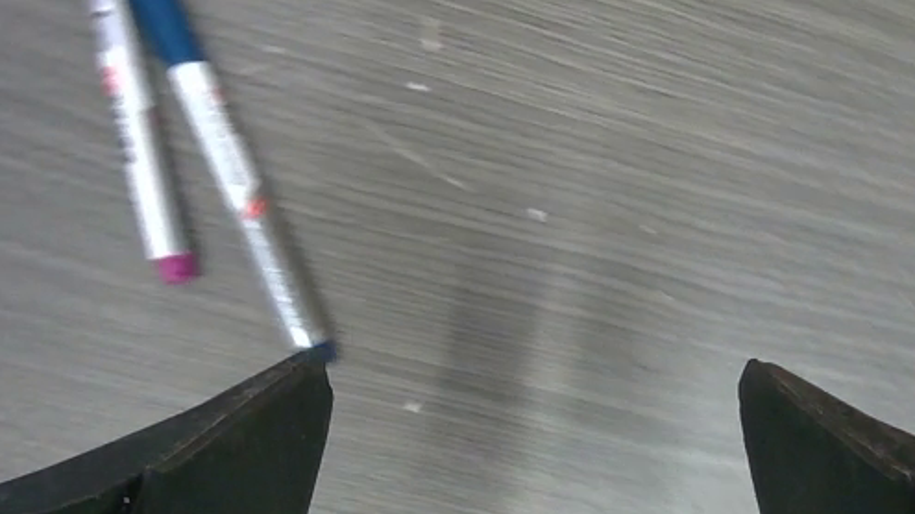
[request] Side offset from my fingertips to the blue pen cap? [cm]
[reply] left 11.4
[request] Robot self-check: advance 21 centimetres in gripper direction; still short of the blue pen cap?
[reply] No.
